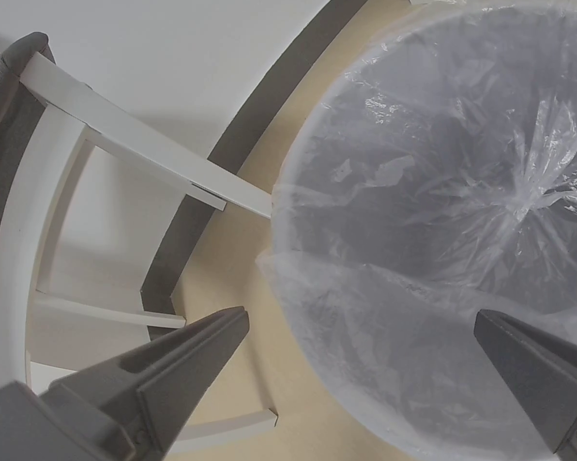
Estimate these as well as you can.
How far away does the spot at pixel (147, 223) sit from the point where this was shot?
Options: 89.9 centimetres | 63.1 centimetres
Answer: 63.1 centimetres
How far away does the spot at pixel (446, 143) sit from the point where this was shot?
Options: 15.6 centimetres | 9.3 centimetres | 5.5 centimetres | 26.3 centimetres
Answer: 15.6 centimetres
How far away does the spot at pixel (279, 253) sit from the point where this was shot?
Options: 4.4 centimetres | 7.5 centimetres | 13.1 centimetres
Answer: 13.1 centimetres
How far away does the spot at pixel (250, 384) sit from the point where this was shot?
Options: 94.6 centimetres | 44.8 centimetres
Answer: 44.8 centimetres
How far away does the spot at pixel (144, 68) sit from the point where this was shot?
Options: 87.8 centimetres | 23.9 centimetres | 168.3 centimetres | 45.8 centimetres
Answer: 45.8 centimetres
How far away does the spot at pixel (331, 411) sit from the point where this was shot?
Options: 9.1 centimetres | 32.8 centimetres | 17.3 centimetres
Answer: 32.8 centimetres
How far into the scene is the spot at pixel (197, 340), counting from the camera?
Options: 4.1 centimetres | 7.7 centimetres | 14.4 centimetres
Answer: 7.7 centimetres
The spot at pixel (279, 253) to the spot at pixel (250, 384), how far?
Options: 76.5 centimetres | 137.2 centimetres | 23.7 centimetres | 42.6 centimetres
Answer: 42.6 centimetres
